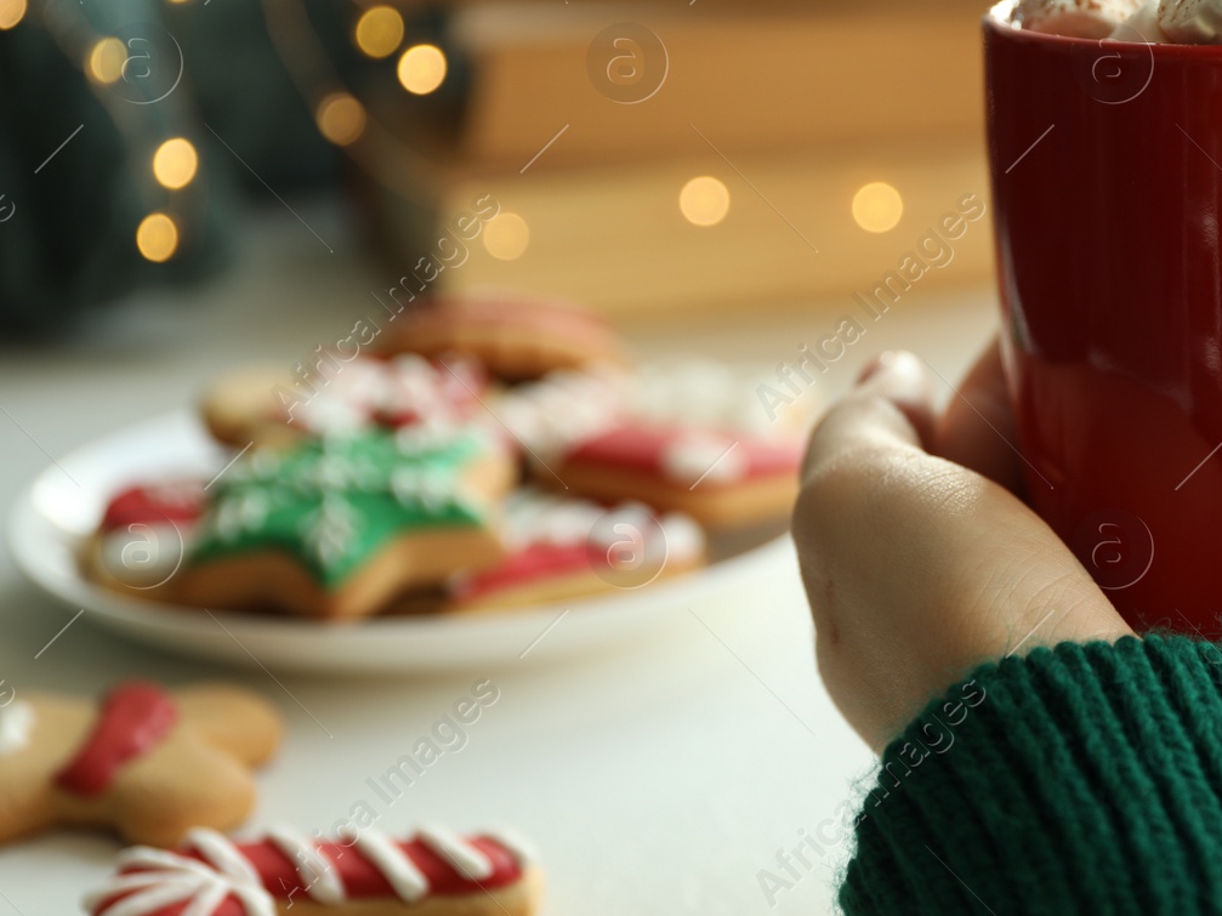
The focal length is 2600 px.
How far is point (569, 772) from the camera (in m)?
0.549
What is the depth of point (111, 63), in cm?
81.2
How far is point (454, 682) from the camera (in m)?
0.586
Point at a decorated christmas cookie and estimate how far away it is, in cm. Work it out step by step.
Position in the image: (345, 522)
Endpoints: (162, 587), (507, 483)
Span in the image = √((507 − 162)² + (587 − 483)²) = 360 px
Actual span ≈ 8.3 cm
Depth = focal length × actual span / span in the image = 2600 × 8.3 / 360 = 59.9 cm
